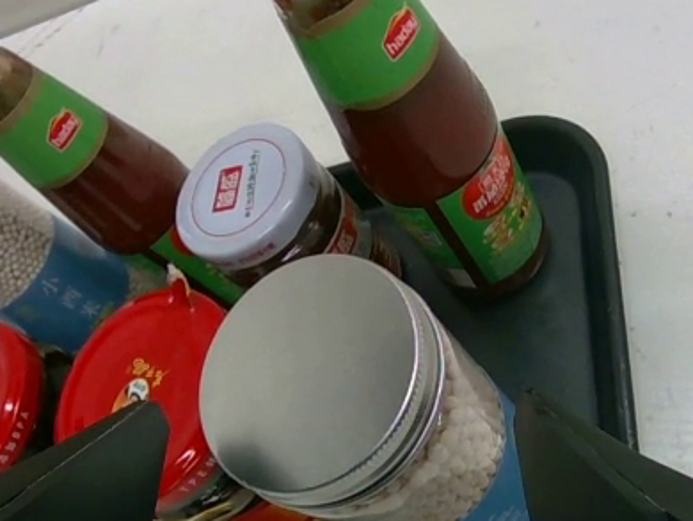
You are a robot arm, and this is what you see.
- Looking at this photo, is the surface at (135,317) or the surface at (489,136) farther from where the picture was taken? Answer in JSON.
- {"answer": "surface at (489,136)"}
- Estimate the distance between the camera and the surface at (436,16). In cm, please. No need to be exact. Answer in JSON.
- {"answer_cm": 41}
- Let me know the depth of the surface at (6,315). In cm, please. No need to be exact. Answer in JSON.
- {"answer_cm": 33}
